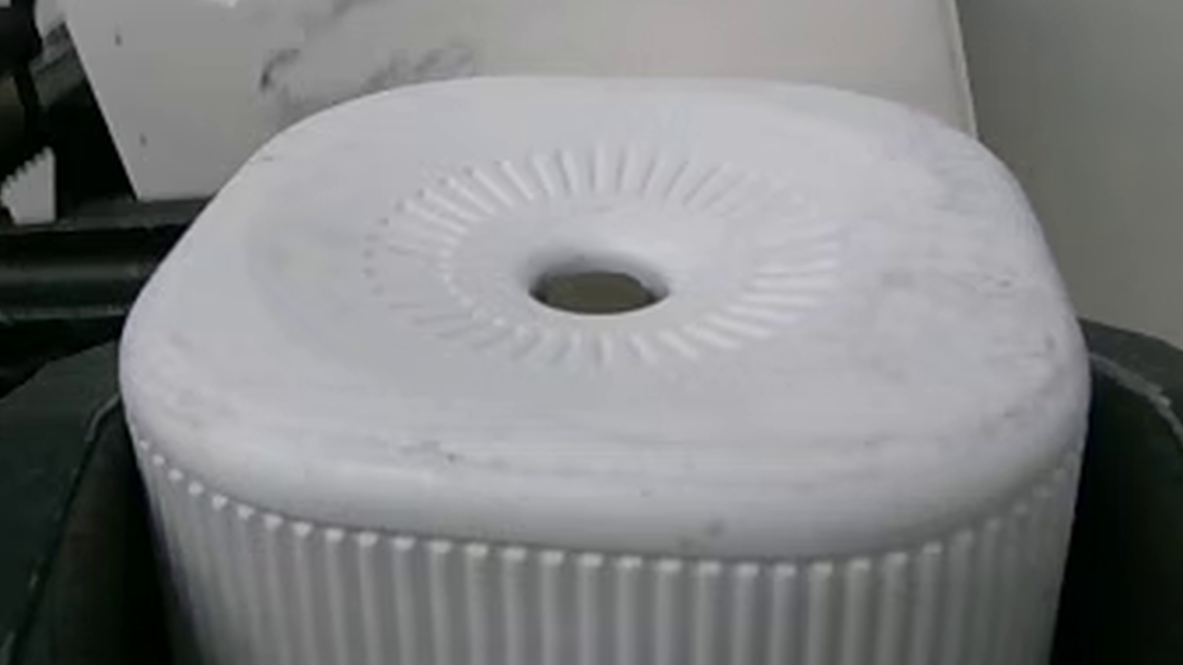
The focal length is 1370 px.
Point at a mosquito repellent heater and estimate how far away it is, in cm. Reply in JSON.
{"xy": [593, 495], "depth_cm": 6.6}
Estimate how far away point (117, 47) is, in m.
0.14
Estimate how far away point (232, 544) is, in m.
0.07
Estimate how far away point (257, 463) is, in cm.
7.0
